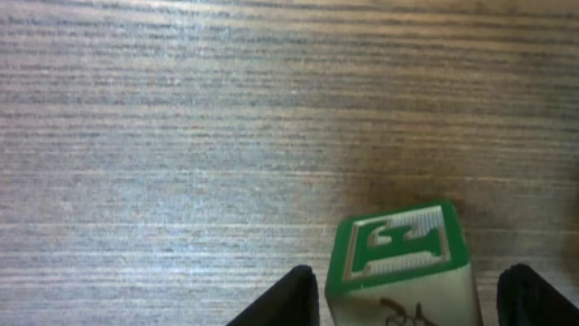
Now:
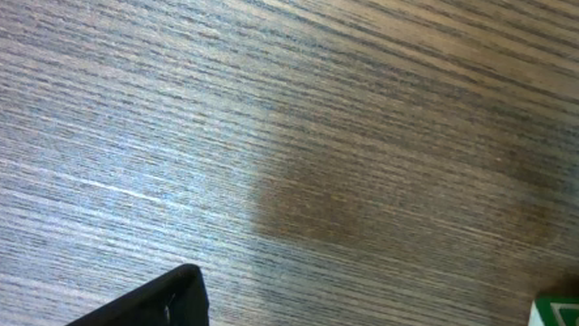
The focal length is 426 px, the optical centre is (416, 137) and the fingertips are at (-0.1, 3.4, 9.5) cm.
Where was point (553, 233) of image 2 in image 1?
[384, 156]
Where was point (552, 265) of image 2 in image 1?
[397, 190]
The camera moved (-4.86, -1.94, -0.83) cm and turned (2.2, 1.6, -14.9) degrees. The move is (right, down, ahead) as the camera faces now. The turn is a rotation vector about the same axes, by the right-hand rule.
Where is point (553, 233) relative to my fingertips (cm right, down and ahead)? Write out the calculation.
Match in image 1: (384, 156)
Lens distortion: small
With the camera's turn undone = (384, 156) rotated by (-2.2, -1.6, 14.9) degrees = (366, 162)
Parallax in x = 366 - 553 = -187 px
Pixels from centre = 366 - 416 = -50 px
Depth = (focal length * move right - pixels from centre * move ahead) / parallax = (426 * (-4.86) - (-50) * (-0.83)) / (-187) = (-2070.36 - 41.5) / (-187) = -2111.86 / (-187) = 11.3 cm
Right of the camera = (x - centre x) * depth / focal length = (553 - 416) * 11.3 / 426 = 3.6 cm
Down from the camera = (y - centre y) * depth / focal length = (233 - 137) * 11.3 / 426 = 2.5 cm
Offset = (right, down, depth) - fingertips = (3.6, 2.5, 11.3) - (-0.1, 3.4, 9.5) = (3.7, -0.9, 1.8) cm
Between the fingers? no
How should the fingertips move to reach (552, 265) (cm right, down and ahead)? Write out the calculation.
Match in image 1: (397, 190)
Lens distortion: small
With the camera's turn undone = (397, 190) rotated by (-2.2, -1.6, 14.9) degrees = (370, 198)
Parallax in x = 370 - 552 = -182 px
Pixels from centre = 370 - 416 = -46 px
Depth = (focal length * move right - pixels from centre * move ahead) / parallax = (426 * (-4.86) - (-46) * (-0.83)) / (-182) = (-2070.36 - 38.18) / (-182) = -2108.54 / (-182) = 11.6 cm
Right of the camera = (x - centre x) * depth / focal length = (552 - 416) * 11.6 / 426 = 3.7 cm
Down from the camera = (y - centre y) * depth / focal length = (265 - 137) * 11.6 / 426 = 3.5 cm
Offset = (right, down, depth) - fingertips = (3.7, 3.5, 11.6) - (-0.1, 3.4, 9.5) = (3.8, 0.1, 2.1) cm
Between the fingers? no
